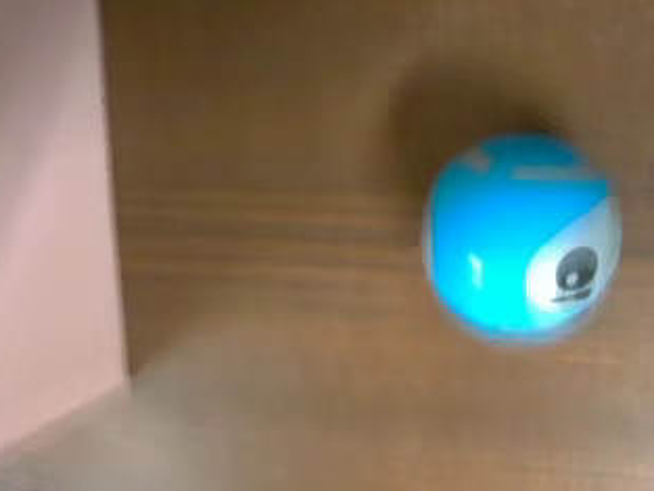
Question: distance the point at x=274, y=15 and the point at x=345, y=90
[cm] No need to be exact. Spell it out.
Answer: Four centimetres.

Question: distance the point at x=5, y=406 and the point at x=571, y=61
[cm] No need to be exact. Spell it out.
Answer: Twenty-two centimetres.

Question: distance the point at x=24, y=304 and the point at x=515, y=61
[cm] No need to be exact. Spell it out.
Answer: Eighteen centimetres.

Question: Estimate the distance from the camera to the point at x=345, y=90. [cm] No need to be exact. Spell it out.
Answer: Twenty-five centimetres.

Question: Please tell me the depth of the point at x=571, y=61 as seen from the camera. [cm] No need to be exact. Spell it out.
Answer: Twenty-two centimetres.

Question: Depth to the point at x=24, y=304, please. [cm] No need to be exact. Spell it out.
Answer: Twenty-three centimetres.

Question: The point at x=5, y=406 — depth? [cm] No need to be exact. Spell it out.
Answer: Twenty-three centimetres.

